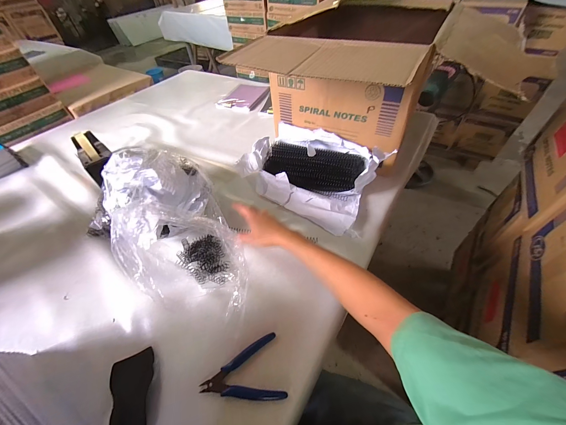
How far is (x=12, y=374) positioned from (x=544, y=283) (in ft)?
2.95

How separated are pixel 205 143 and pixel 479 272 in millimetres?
1024

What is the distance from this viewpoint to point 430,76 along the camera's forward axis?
1.25m

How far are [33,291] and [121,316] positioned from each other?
0.715 ft

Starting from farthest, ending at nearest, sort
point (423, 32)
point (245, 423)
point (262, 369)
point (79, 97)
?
1. point (79, 97)
2. point (423, 32)
3. point (262, 369)
4. point (245, 423)

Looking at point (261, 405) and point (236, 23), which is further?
point (236, 23)

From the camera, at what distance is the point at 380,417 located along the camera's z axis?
16.13 inches

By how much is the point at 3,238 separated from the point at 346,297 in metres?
0.81

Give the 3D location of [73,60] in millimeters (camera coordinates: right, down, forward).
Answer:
(-1479, -1071, 1682)

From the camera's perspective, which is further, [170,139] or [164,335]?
[170,139]

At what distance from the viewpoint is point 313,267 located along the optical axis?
15.16 inches

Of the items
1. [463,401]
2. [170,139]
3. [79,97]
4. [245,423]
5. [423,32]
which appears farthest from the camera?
[79,97]

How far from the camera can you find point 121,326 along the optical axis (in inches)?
16.30

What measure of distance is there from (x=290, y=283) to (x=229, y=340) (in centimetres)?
13.7

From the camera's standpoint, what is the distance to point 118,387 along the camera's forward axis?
13.44 inches

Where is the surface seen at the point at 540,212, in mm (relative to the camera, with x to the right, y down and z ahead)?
(623, 0, 576)

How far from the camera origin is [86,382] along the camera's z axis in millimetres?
351

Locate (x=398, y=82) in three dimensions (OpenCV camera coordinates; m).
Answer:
(0.154, -0.172, 0.317)

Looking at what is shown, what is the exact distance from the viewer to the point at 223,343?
37.9 centimetres

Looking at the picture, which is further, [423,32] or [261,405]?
[423,32]

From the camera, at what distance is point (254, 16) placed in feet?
5.33

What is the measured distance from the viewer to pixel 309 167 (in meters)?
0.60

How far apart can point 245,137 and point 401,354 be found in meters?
0.73
